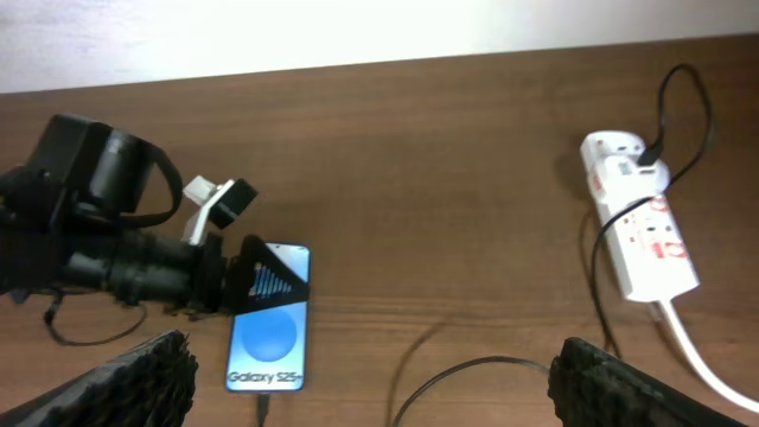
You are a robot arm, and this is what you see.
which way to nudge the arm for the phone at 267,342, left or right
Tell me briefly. In the photo, the phone at 267,342 is found to the left of the gripper.
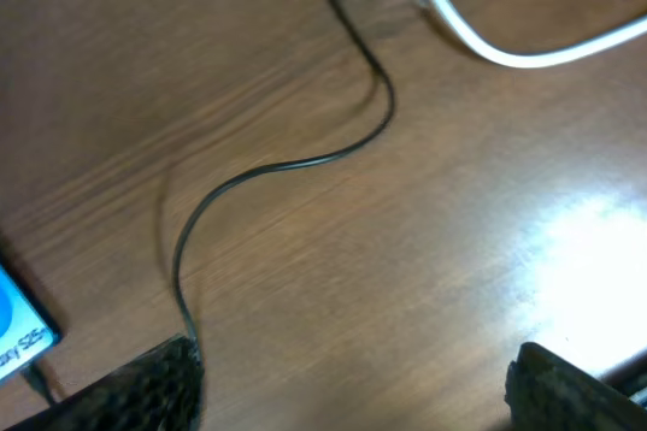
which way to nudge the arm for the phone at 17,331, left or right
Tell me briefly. In the photo, the phone at 17,331 is found to the left of the gripper.
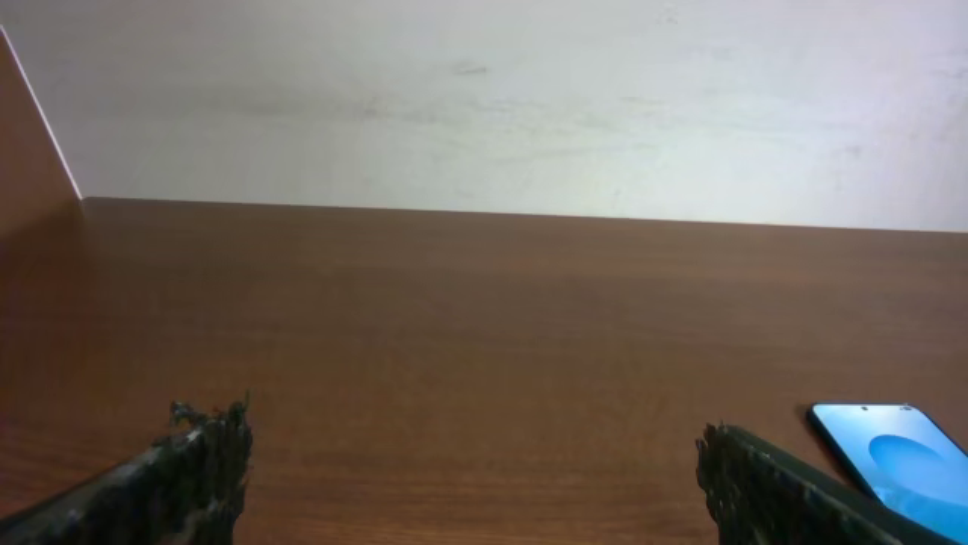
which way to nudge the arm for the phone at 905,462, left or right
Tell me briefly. In the photo, the phone at 905,462 is found to the right of the gripper.
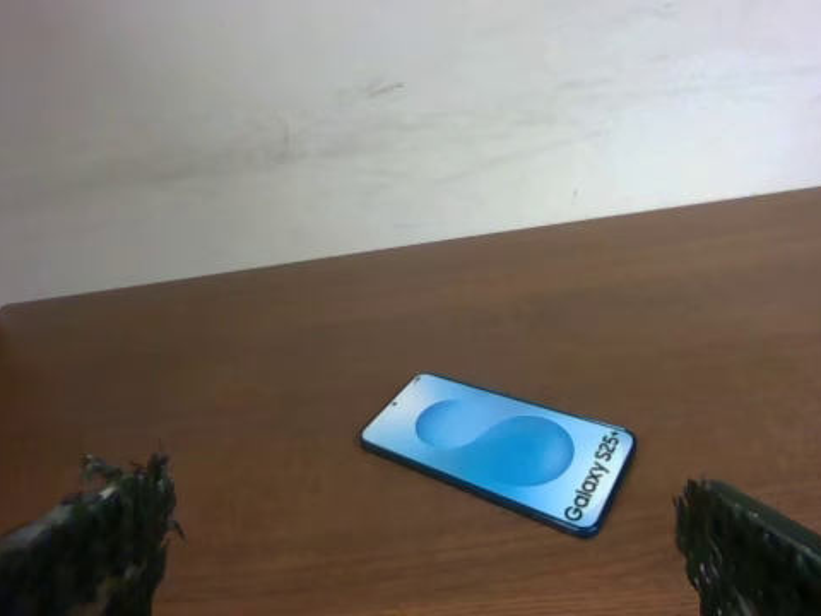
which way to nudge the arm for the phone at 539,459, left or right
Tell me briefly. In the photo, the phone at 539,459 is found to the right of the gripper.
